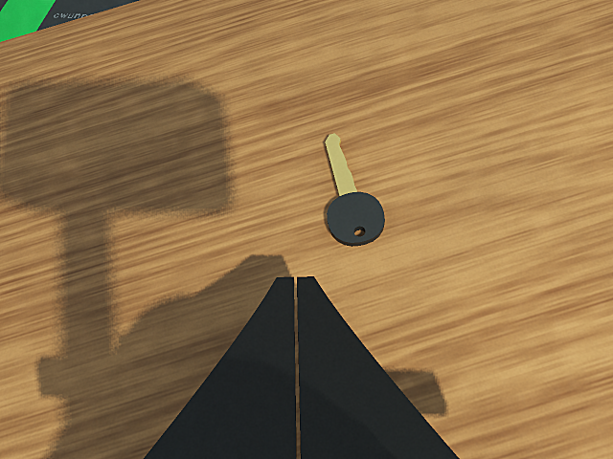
> Estimate how far from the lens the key at pixel (351,204) is. Answer in metres.
roughly 0.161 meters
> Kindly provide the distance between pixel (441,53) and the key at pixel (351,204). Answer in metres.
roughly 0.084 meters
> What's the camera's distance to pixel (463,108), in metres?
roughly 0.178 meters
> the depth at pixel (427,18), in metres?
roughly 0.202 meters
> Which object lies further away from the lens, pixel (441,53) or pixel (184,286)?
pixel (441,53)
> Camera distance of pixel (202,198), in metres?
roughly 0.174 meters
> How far is pixel (42,226) from where the picture was taken, in metres?
roughly 0.178 meters
> How far back from the lens is pixel (478,180), in metres?
roughly 0.163 meters
